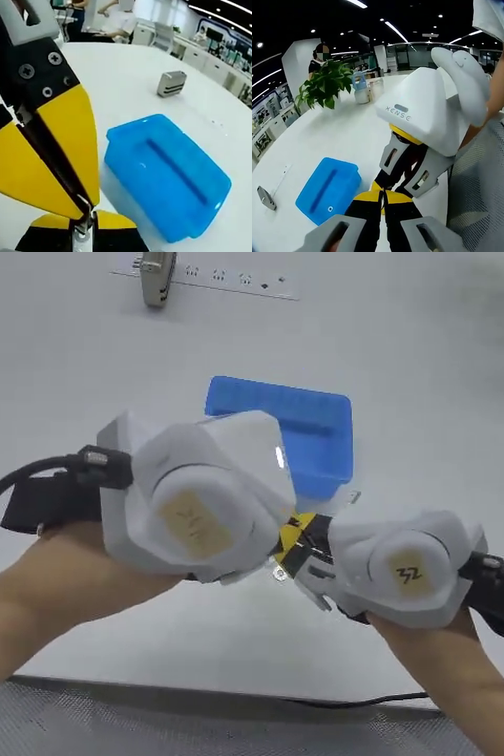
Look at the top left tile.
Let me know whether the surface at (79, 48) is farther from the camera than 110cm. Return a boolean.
false
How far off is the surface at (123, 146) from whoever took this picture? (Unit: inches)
8.0in
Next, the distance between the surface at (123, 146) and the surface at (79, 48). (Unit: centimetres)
60.1cm
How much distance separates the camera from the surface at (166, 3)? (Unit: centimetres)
429.4cm
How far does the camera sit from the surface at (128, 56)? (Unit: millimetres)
717mm
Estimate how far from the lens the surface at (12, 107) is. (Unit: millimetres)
263mm
